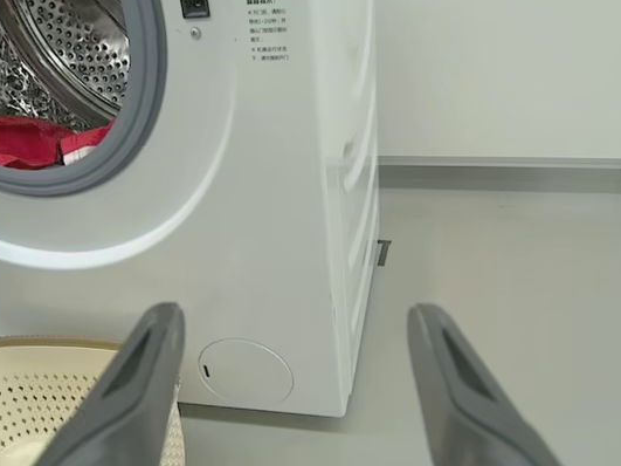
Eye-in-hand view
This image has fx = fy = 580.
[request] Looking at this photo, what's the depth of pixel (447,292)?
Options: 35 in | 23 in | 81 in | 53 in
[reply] 35 in
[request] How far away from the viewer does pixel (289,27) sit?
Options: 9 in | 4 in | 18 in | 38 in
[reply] 18 in
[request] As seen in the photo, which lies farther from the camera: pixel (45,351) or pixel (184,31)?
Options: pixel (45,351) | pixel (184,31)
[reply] pixel (45,351)
